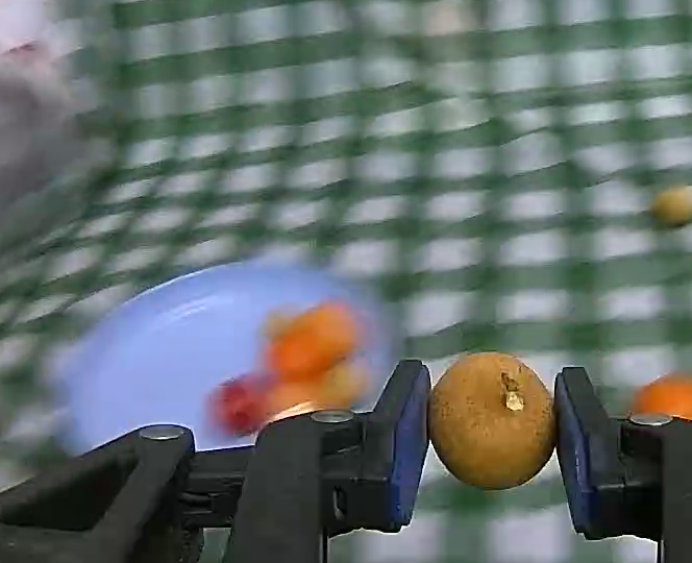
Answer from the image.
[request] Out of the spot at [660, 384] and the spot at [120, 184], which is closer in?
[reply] The spot at [660, 384], by the look of it.
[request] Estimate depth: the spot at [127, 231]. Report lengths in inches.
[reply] It's about 24.8 inches away.
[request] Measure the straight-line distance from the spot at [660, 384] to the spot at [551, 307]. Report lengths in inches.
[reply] Estimated: 4.2 inches.
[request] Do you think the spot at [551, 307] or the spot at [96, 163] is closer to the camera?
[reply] The closer one is the spot at [551, 307].
